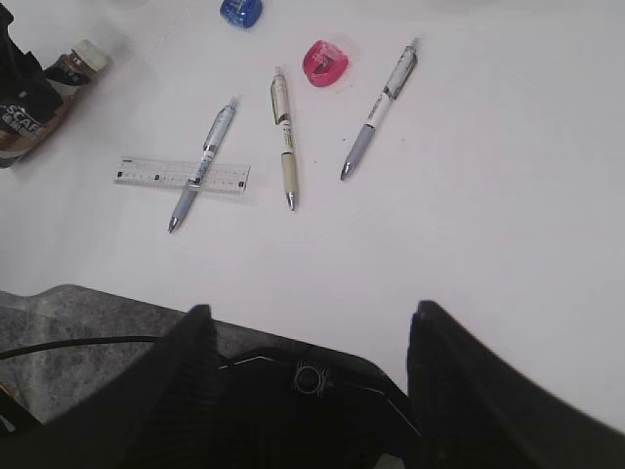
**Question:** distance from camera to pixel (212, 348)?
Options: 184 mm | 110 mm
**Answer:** 110 mm

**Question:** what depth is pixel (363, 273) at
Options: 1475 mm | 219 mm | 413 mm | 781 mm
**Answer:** 413 mm

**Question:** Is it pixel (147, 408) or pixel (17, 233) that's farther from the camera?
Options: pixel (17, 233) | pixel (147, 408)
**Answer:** pixel (17, 233)

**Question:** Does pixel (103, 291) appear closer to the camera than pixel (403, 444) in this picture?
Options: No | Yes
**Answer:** Yes

